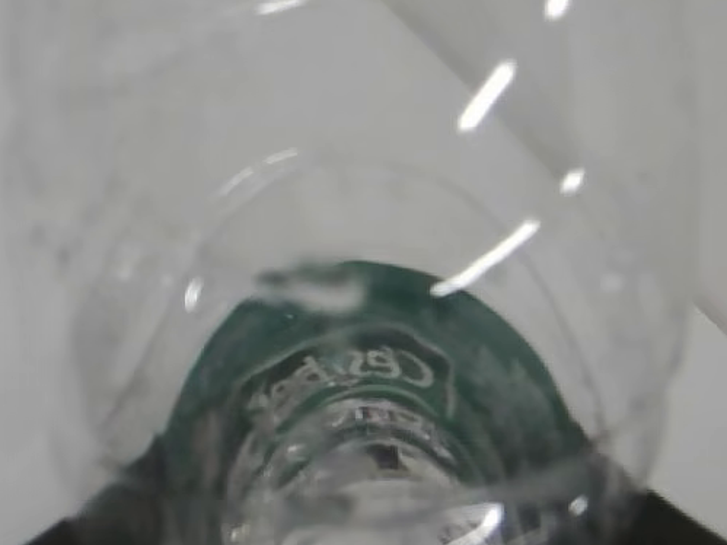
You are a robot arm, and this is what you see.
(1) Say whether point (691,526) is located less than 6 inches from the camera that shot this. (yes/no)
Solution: yes
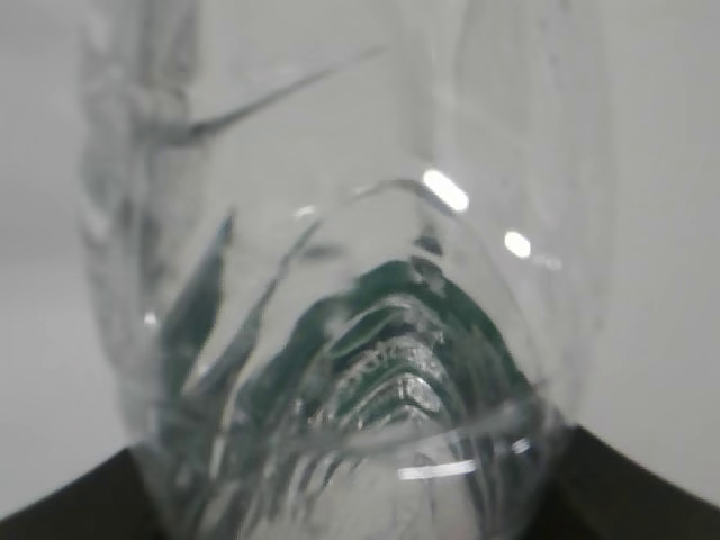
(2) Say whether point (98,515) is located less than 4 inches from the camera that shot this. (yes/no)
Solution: yes
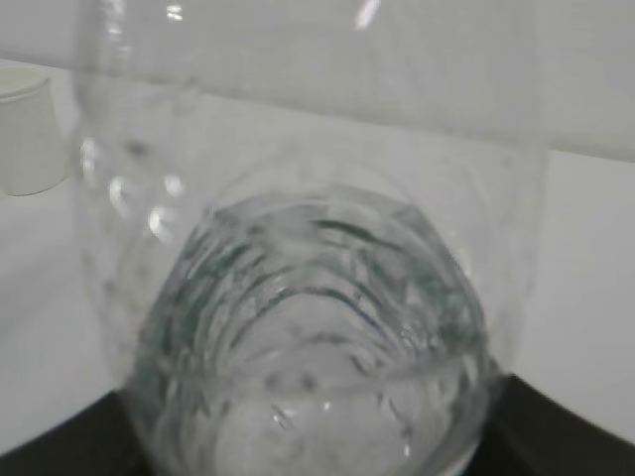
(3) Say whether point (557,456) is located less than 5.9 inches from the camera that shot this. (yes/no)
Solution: yes
